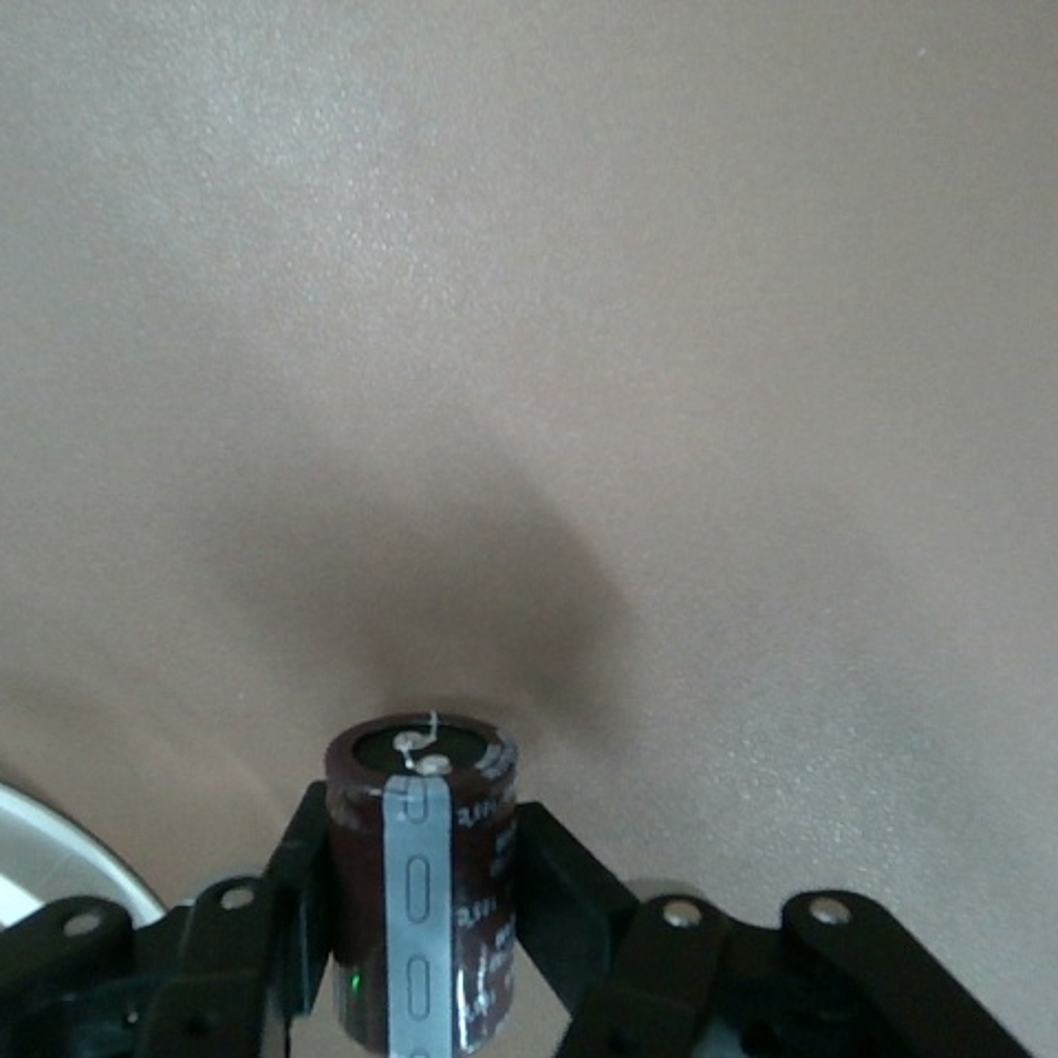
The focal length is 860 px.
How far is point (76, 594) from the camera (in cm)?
16.6
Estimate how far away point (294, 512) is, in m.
0.164
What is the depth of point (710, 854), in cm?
17.5
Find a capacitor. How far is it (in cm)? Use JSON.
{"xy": [422, 783], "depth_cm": 12.3}
